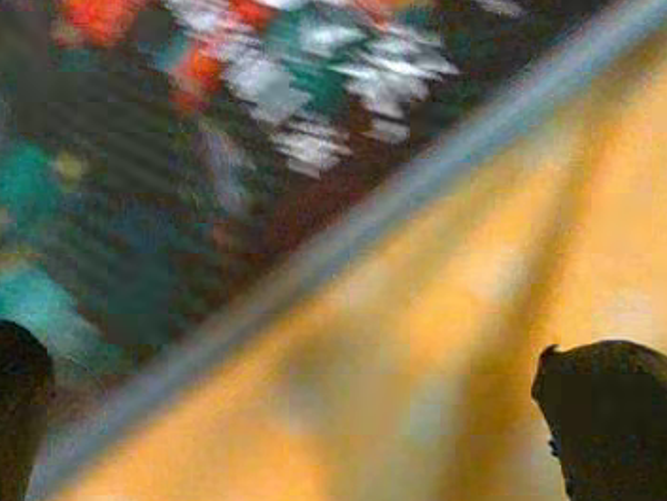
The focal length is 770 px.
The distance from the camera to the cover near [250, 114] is 14.8 centimetres.
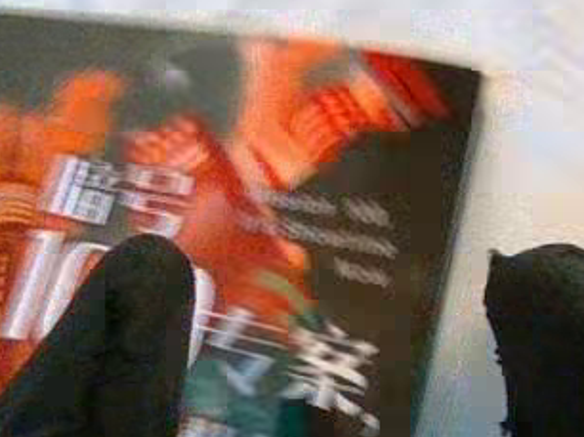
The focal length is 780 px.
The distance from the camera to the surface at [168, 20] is 18.5 centimetres.
